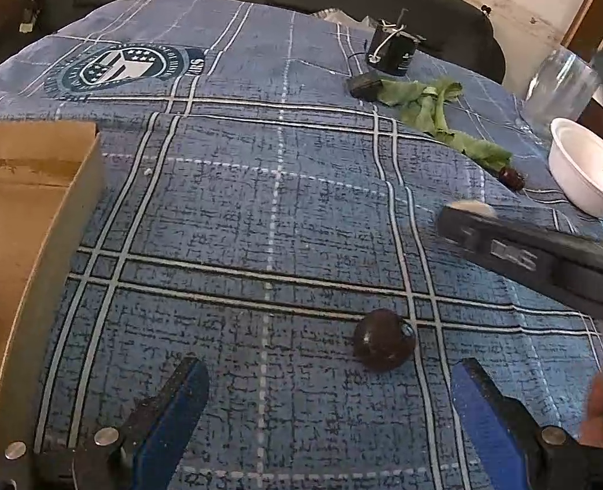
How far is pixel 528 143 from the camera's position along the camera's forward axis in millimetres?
376

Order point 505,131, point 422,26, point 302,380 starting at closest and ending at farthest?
1. point 302,380
2. point 505,131
3. point 422,26

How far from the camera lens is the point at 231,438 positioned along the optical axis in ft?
0.367

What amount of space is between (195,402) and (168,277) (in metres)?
0.068

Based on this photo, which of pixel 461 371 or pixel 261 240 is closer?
pixel 461 371

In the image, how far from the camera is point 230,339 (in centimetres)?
13.8

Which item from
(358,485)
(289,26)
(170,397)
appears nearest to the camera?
(170,397)

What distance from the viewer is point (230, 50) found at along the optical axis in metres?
0.334

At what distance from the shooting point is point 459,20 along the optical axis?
0.993 meters

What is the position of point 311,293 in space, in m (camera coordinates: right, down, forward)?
(0.005, 0.022, 0.162)

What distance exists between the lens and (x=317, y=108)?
0.264m

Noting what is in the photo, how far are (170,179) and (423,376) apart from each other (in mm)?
165

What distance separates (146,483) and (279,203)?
153 mm

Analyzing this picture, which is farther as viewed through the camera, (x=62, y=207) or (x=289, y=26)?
(x=289, y=26)

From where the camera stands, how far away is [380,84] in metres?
0.309

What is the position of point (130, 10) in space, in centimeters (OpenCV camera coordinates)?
(-24.6, -32.9, 37.8)

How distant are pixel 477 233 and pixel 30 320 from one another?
16.4 centimetres

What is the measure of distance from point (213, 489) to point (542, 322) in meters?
0.207

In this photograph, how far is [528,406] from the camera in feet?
0.470

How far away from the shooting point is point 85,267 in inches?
5.55

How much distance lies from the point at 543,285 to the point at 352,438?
9.0 centimetres

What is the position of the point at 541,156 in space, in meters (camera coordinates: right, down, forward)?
(0.296, -0.115, 0.360)

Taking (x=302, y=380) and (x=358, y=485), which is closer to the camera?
(x=358, y=485)
